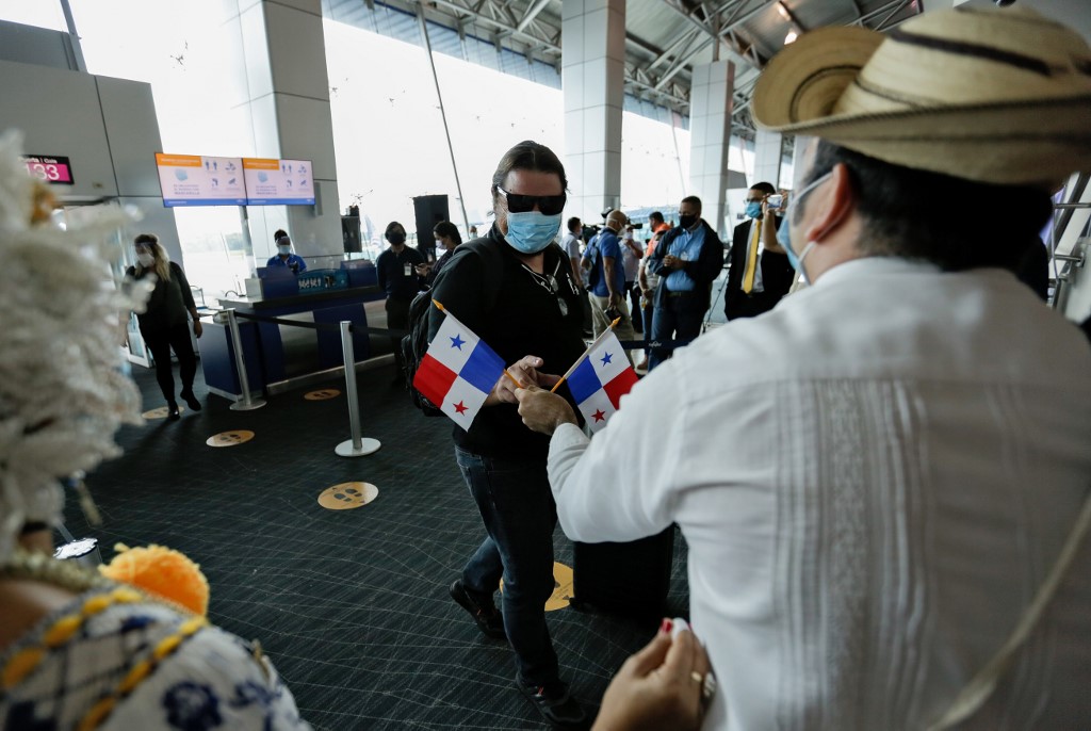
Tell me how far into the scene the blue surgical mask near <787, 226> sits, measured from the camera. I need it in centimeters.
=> Depth: 82.0 cm.
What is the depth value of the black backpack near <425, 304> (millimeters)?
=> Close to 1466 mm.
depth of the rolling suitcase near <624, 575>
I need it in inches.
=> Depth: 69.9 in.
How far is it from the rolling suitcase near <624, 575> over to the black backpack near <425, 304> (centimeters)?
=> My estimate is 94.3 cm.
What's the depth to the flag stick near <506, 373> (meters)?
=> Depth: 1.270 m.
